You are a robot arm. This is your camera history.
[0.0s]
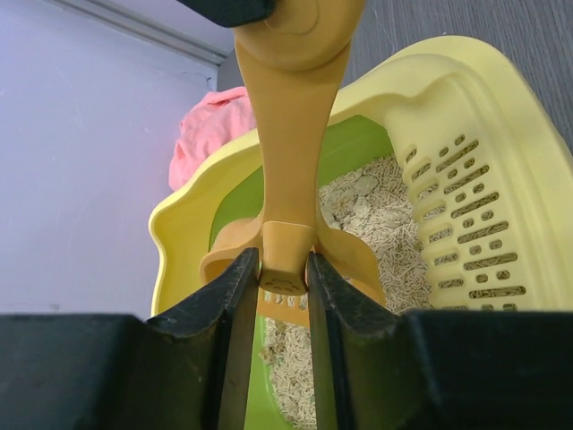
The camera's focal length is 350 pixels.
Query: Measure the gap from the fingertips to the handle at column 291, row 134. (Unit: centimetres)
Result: 6.1
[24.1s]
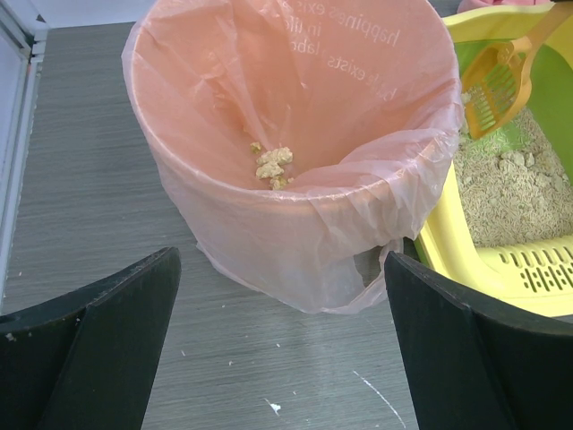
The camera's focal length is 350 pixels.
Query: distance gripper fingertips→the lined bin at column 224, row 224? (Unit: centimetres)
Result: 9.8
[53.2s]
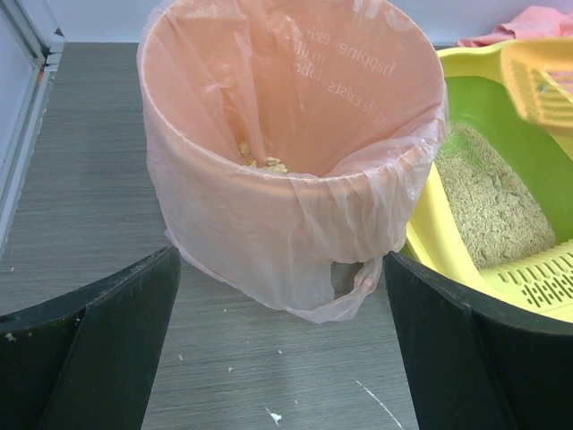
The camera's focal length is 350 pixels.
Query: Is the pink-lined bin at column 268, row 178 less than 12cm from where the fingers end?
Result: yep
